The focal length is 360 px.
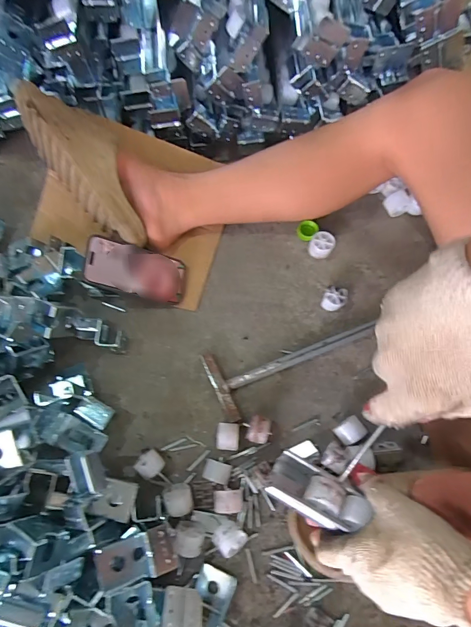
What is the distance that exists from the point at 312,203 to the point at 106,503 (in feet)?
1.613

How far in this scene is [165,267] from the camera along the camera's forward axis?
0.552 m

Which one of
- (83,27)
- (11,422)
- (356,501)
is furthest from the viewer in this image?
(83,27)

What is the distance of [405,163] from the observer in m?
0.499

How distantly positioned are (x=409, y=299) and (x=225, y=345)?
1.110 ft

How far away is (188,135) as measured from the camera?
2.039ft

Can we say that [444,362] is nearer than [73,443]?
Yes

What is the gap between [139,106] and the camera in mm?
604

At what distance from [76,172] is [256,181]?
9.82 inches

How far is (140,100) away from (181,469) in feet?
1.868

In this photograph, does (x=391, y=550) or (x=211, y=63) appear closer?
(x=391, y=550)

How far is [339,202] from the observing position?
558 mm

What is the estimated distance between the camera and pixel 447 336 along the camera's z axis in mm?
204

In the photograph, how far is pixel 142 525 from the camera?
0.408m

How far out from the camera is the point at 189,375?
52.3 centimetres

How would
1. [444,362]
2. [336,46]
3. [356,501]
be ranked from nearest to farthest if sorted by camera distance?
[444,362], [356,501], [336,46]

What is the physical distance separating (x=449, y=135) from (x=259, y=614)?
62.2cm

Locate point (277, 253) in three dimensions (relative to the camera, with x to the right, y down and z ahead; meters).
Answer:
(0.065, -0.095, 0.603)

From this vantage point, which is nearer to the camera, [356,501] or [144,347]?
[356,501]

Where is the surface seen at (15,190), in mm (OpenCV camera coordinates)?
(-392, -216, 632)

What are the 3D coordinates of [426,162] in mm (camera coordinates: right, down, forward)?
(237, -188, 491)

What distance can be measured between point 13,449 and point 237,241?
0.433 meters

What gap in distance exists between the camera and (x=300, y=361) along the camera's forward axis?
0.520 metres
